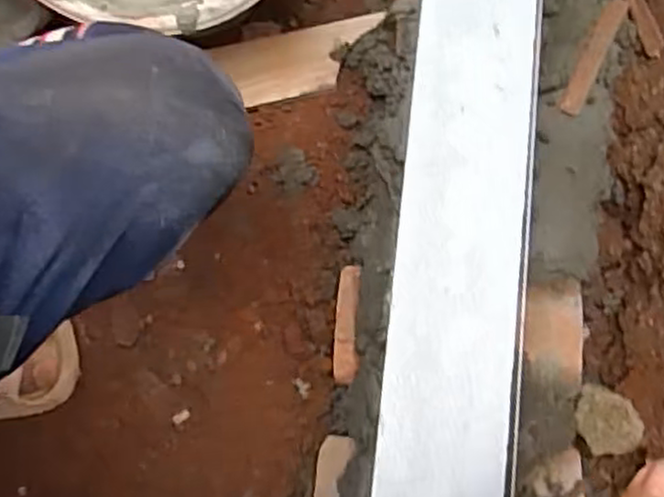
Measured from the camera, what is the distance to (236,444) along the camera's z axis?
0.718 meters

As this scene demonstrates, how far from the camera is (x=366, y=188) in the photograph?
0.722 meters

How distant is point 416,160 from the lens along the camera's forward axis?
432 millimetres

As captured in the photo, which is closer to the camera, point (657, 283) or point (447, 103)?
point (447, 103)

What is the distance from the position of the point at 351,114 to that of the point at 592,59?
0.243 m

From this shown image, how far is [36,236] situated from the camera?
0.413m

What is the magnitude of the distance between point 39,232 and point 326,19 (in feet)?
1.544

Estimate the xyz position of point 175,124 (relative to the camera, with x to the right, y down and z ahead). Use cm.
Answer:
(-8.6, -7.0, 41.2)

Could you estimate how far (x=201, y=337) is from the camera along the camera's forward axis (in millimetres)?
723

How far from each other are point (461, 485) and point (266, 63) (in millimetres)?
479

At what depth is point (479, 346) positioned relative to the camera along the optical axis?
42.1cm

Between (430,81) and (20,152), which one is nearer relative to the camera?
(20,152)

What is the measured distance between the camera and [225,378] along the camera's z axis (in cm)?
72.4

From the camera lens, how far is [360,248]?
26.60 inches

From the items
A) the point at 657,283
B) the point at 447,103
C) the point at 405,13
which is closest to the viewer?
the point at 447,103

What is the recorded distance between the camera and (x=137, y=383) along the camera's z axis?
28.93 inches

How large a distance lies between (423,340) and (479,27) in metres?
0.200

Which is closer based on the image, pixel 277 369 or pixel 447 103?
pixel 447 103

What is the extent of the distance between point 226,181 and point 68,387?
1.224 feet

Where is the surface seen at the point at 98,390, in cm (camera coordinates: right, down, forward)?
(-22.1, 13.4, 73.8)

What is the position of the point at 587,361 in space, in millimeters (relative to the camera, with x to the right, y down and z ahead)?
(250, 110, 693)

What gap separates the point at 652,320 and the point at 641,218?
0.305ft

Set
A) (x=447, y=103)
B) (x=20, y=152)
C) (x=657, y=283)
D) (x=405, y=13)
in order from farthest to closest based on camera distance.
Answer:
(x=405, y=13)
(x=657, y=283)
(x=447, y=103)
(x=20, y=152)
